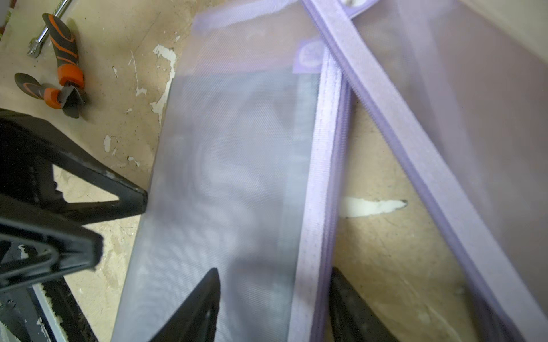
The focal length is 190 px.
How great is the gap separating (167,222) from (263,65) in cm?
12.4

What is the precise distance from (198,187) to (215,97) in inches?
2.41

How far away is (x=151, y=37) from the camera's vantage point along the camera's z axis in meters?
0.183

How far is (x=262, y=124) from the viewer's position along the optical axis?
116 millimetres

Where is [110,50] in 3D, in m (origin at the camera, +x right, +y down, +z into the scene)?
(-0.177, -0.122, 0.208)

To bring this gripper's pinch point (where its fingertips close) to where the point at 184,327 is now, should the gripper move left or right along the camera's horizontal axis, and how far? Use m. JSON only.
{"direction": "left", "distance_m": 0.028}

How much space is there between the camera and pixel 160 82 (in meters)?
0.169

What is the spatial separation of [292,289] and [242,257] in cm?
3.4

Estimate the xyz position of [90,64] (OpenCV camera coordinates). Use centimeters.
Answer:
(-21.0, -11.4, 22.0)

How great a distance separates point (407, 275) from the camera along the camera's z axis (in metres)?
0.086

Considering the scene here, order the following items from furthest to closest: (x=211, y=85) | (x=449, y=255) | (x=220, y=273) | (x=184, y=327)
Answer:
(x=211, y=85)
(x=220, y=273)
(x=449, y=255)
(x=184, y=327)

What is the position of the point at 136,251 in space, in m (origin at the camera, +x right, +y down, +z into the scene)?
(-0.108, 0.060, 0.152)

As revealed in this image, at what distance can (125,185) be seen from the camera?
119 millimetres

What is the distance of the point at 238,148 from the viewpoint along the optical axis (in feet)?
0.402

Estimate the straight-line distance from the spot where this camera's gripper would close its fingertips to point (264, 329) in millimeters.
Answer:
34

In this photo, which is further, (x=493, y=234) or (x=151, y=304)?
(x=151, y=304)

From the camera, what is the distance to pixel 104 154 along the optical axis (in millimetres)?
186

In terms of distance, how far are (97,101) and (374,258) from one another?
283 mm

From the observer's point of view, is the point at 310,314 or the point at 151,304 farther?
the point at 151,304

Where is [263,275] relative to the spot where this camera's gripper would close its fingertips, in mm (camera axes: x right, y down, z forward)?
(-6, 5, 13)

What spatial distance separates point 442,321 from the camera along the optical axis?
0.079m

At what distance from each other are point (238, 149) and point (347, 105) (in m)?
0.067

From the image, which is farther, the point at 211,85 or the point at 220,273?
the point at 211,85

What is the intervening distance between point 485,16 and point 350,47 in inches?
2.39

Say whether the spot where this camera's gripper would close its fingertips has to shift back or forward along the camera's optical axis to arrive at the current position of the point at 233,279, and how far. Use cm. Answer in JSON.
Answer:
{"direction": "forward", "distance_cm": 2.2}

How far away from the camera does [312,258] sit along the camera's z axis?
8.5 centimetres

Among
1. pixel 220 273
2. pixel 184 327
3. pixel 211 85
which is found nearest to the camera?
pixel 184 327
